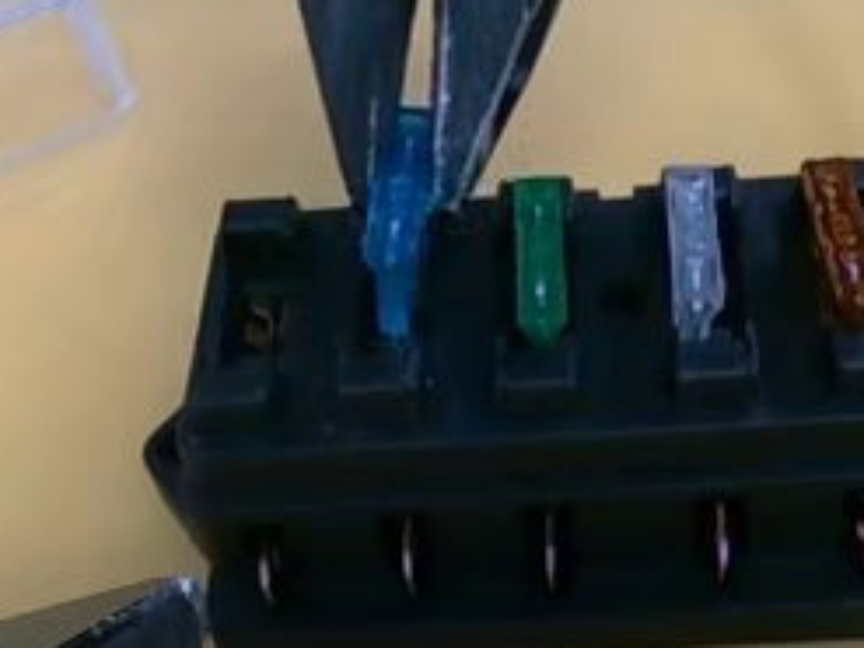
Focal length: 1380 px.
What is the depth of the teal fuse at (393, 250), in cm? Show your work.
Real size ≈ 2.2 cm
Endpoints: (384, 333), (409, 110)
Apparent size = √((409 − 384)² + (333 − 110)²) = 224 px
Depth = focal length × real size / apparent size = 1380 × 2.2 / 224 = 13.6 cm
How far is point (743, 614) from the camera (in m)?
0.14
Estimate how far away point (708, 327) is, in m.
0.14
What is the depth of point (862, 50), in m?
0.20
